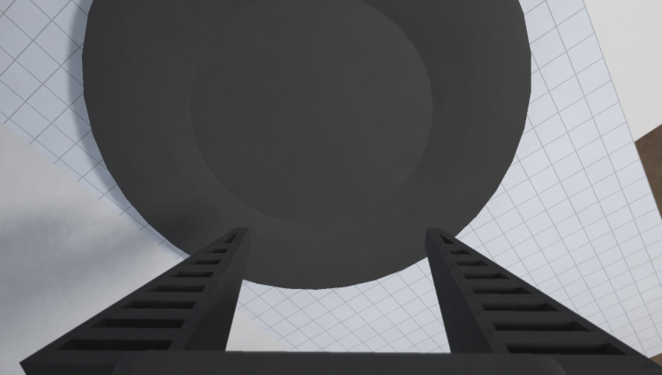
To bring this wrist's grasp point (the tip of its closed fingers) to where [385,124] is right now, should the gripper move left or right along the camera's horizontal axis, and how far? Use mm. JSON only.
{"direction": "right", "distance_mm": 32}

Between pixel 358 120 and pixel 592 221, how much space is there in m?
0.204

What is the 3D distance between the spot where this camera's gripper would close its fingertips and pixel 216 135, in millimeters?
131

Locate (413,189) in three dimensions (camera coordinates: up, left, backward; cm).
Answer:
(-0.1, -5.7, -26.6)

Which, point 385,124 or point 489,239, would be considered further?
point 489,239

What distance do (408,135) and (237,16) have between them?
0.124 m

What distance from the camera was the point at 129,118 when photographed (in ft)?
0.742

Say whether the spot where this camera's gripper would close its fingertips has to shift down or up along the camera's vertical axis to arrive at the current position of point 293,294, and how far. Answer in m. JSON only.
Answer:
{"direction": "down", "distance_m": 0.070}

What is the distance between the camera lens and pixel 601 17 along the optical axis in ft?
0.726

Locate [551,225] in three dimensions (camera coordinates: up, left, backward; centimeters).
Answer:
(-3.0, -17.0, -29.5)

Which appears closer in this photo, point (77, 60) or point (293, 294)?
point (77, 60)

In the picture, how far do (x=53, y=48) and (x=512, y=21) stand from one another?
0.255m

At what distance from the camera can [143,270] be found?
0.300 metres

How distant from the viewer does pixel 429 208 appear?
0.881 ft

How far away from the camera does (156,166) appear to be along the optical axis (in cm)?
24.3

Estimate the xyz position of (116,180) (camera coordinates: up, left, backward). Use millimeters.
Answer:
(5, 136, -243)

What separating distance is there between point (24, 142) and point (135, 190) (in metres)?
0.075

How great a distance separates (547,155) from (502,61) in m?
0.085

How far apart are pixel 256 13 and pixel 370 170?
0.388ft

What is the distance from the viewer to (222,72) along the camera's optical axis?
0.732ft

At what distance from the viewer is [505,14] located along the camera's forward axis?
20.5 centimetres

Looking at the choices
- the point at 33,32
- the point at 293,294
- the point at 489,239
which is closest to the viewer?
the point at 33,32

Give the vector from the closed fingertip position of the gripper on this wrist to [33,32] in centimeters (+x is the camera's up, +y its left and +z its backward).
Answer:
(10.5, 16.7, -6.4)

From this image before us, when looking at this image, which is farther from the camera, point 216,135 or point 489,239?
point 489,239

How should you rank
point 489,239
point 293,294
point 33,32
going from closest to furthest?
1. point 33,32
2. point 489,239
3. point 293,294

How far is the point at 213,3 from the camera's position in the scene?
0.202 m

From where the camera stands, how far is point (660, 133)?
25.44 inches
